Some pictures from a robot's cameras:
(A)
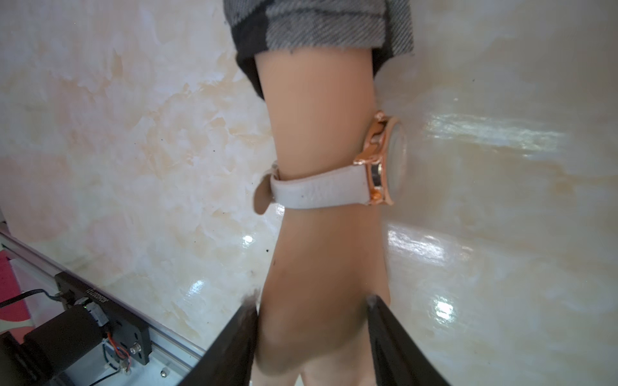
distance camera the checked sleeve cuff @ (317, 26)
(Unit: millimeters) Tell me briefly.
The checked sleeve cuff @ (317, 26) sits 67 millimeters from the camera.
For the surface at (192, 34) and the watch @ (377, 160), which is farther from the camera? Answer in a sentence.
Looking at the surface at (192, 34) and the watch @ (377, 160), the one further back is the surface at (192, 34).
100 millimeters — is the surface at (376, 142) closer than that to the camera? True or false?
true
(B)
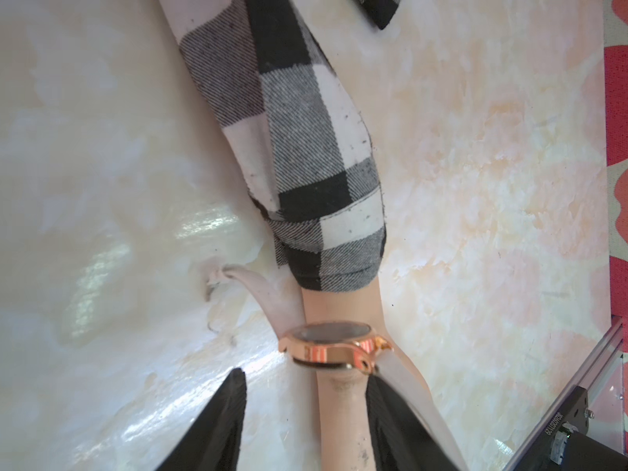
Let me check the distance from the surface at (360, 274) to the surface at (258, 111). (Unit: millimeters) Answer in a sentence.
The Euclidean distance from the surface at (360, 274) to the surface at (258, 111) measures 80 millimeters.
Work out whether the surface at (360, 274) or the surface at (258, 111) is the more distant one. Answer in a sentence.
Of the surface at (360, 274) and the surface at (258, 111), the camera is farther from the surface at (360, 274).
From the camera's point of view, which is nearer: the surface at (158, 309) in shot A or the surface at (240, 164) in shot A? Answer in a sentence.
Between the surface at (158, 309) in shot A and the surface at (240, 164) in shot A, the lens is nearest to the surface at (240, 164) in shot A.
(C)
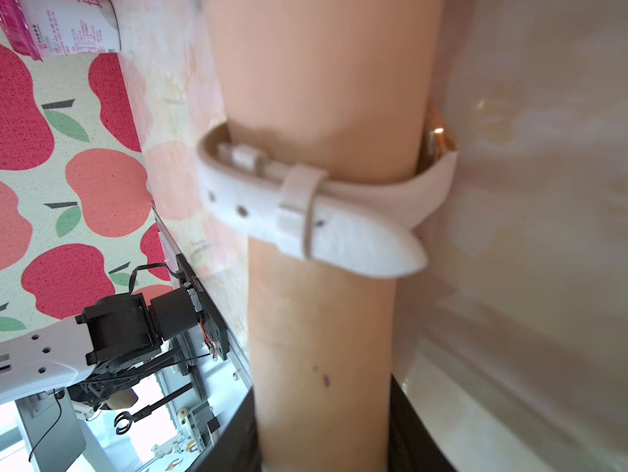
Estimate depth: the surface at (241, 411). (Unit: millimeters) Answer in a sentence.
In camera coordinates, the surface at (241, 411) has a depth of 74 millimeters.
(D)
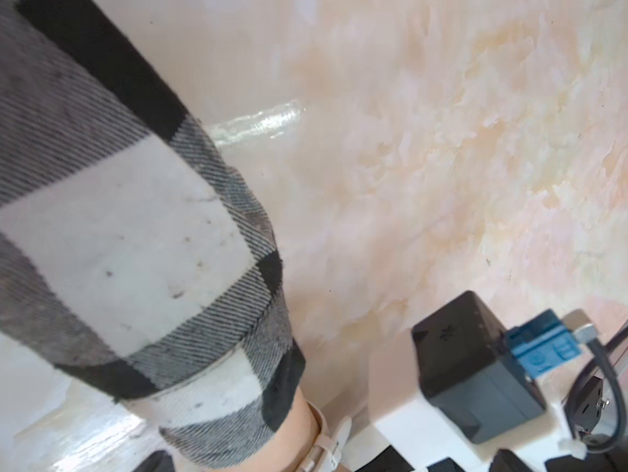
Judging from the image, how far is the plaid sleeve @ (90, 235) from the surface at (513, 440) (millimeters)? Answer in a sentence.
Measured point to point, the plaid sleeve @ (90, 235) and the surface at (513, 440) are 133 millimeters apart.
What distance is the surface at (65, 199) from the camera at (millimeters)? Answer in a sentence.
The photo places the surface at (65, 199) at a depth of 75 millimeters.
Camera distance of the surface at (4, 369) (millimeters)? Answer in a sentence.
Along the camera's viewing axis, the surface at (4, 369) is 126 millimeters out.
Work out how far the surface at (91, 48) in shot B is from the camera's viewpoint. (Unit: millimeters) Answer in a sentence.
The camera is separated from the surface at (91, 48) in shot B by 105 millimeters.
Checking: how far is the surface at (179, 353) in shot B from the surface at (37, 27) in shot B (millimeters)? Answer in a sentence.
The surface at (37, 27) in shot B lies at a distance from the surface at (179, 353) in shot B of about 137 millimeters.
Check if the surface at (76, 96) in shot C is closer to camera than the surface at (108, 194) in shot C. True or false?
true
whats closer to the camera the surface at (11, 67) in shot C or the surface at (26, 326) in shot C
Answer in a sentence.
Looking at the surface at (11, 67) in shot C and the surface at (26, 326) in shot C, the camera sits closer to the surface at (11, 67) in shot C.
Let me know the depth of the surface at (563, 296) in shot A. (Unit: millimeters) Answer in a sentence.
Seen from the camera, the surface at (563, 296) in shot A lies at a depth of 109 millimeters.
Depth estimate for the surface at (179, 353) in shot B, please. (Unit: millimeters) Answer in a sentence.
In camera coordinates, the surface at (179, 353) in shot B has a depth of 128 millimeters.
